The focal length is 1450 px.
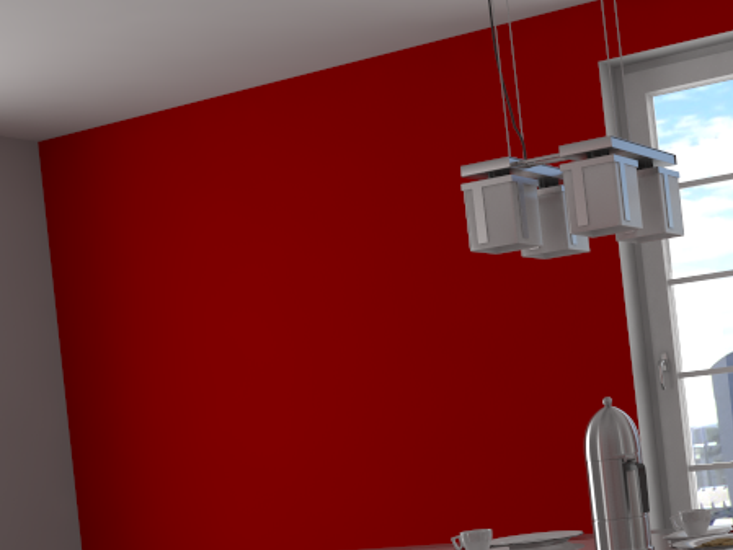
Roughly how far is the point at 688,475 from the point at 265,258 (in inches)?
71.2

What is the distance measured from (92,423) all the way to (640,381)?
2.37 meters

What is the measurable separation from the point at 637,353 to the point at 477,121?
0.98m

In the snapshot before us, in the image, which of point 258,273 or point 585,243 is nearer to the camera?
point 585,243

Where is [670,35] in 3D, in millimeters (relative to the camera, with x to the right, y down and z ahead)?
(969, -768, 4627)

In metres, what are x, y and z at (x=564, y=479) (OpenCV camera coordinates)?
(0.66, 0.68, 4.78)

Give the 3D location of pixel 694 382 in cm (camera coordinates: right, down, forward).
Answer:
(107, 35, 466)

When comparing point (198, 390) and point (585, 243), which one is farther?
point (198, 390)

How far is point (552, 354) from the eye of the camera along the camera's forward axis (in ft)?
15.8

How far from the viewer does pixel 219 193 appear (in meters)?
5.63

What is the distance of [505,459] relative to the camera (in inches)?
193

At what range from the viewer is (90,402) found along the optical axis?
5.97m

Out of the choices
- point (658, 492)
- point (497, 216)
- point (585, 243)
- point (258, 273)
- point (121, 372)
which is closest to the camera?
point (497, 216)

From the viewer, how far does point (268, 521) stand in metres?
5.46

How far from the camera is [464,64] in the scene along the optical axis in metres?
5.05

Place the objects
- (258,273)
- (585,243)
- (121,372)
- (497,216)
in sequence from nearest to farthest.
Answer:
1. (497,216)
2. (585,243)
3. (258,273)
4. (121,372)

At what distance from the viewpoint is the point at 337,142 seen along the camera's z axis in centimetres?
533

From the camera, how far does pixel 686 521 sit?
2639mm

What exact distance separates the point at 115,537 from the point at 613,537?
3.69 m

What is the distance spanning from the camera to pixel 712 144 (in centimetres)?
466

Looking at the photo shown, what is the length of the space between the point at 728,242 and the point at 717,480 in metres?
0.78

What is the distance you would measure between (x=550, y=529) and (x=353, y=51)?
1.79 m
